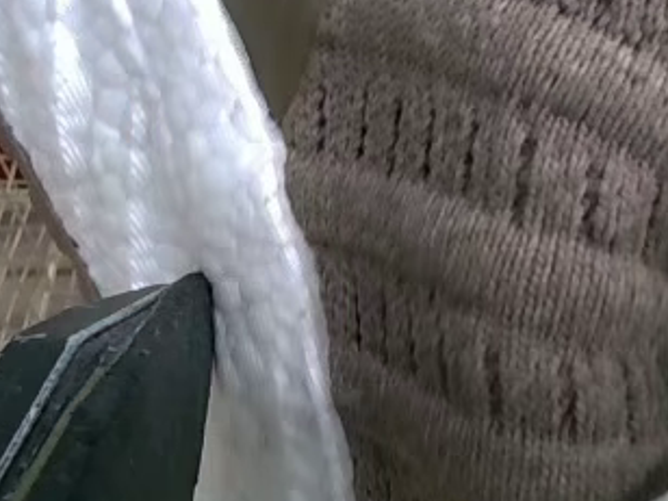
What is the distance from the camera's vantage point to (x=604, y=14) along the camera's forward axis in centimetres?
7.6

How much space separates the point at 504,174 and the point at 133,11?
0.05 m

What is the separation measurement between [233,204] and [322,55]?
0.062ft

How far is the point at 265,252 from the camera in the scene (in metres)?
0.09

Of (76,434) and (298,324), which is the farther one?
(298,324)

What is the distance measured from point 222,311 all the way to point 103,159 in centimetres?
2.4

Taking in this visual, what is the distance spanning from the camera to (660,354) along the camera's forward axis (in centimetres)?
7.8

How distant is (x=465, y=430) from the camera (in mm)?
83

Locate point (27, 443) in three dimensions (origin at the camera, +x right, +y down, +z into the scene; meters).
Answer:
(-0.023, 0.014, 0.066)

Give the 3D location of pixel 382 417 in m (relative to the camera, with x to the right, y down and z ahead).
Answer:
(0.005, 0.018, 0.091)

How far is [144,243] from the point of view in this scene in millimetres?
105

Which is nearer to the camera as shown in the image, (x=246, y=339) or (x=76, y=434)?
(x=76, y=434)

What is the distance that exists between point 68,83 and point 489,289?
5.7 cm

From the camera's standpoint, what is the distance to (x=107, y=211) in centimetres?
10.6

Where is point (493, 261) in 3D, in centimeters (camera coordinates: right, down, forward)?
(1.5, 0.1, 7.8)

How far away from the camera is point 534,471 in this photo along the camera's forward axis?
8.0cm

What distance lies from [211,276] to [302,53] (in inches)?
1.07

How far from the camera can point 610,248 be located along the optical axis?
7.6cm

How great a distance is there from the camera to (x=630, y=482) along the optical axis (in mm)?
80

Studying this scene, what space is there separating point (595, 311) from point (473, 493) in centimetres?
2.3
